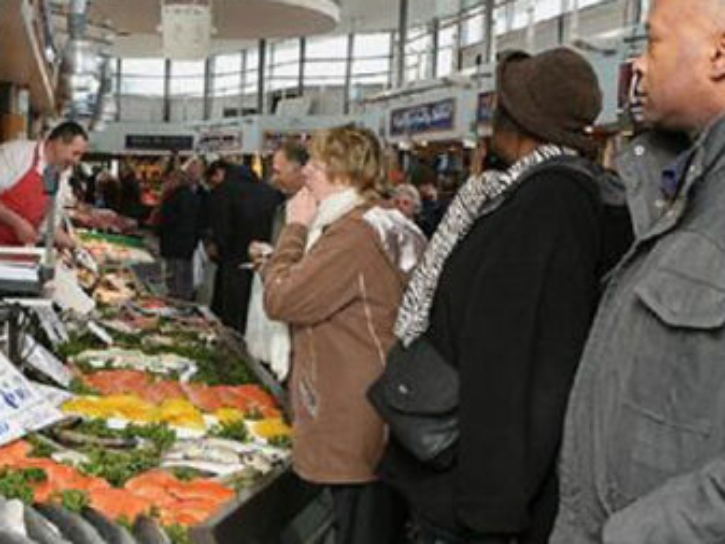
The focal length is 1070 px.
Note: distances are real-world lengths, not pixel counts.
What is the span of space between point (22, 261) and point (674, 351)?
4091 mm

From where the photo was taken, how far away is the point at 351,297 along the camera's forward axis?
3.79 meters

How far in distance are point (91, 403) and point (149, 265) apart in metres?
7.85

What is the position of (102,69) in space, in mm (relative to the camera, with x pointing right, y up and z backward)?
(-6059, 4714, -24656)

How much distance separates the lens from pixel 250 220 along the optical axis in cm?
1059

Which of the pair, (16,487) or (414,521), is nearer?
(16,487)

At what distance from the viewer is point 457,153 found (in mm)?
20108

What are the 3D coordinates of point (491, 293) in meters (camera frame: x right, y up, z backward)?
(0.34, -0.06, -2.85)

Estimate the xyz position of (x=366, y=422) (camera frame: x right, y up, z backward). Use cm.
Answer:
(1, -54, -384)

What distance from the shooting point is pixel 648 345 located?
1871 mm

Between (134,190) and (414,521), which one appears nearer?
(414,521)

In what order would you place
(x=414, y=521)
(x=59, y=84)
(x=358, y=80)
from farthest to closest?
1. (x=358, y=80)
2. (x=59, y=84)
3. (x=414, y=521)

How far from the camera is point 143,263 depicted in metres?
11.5

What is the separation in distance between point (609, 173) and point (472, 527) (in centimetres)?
111

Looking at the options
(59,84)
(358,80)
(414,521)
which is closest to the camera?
(414,521)

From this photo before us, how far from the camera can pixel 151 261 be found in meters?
12.0

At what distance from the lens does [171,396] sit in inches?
188

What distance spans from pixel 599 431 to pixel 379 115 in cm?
2053

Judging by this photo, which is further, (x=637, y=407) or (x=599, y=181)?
(x=599, y=181)

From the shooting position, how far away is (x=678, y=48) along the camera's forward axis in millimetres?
1908

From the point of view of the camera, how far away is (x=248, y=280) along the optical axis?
11082 mm

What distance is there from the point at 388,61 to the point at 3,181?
25115 millimetres

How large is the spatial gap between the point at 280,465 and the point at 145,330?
124 inches
